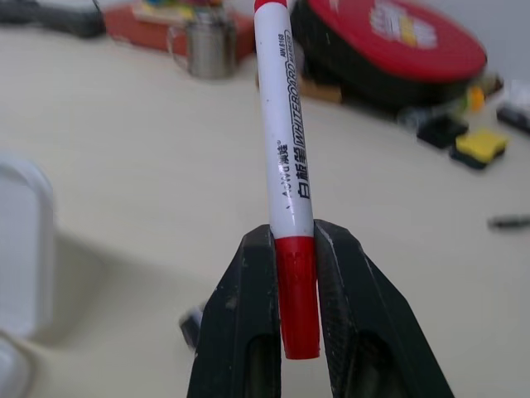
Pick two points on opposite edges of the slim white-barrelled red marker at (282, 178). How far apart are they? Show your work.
Physical size ≈ 1.3 cm
Edge pixels: (267, 180), (308, 177)
Apparent size = √((308 - 267)² + (180 - 177)²) = 41 px
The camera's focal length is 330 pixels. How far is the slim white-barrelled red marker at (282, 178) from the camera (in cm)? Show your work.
Distance from the camera = focal length × physical size / apparent size = 330 × 1.3 / 41 = 10.5 cm
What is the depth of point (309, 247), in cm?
9.2
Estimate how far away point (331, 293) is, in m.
0.072
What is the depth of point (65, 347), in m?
0.173
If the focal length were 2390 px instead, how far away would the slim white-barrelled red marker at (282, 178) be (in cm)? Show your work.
Distance from the camera = focal length × physical size / apparent size = 2390 × 1.3 / 41 = 75.8 cm
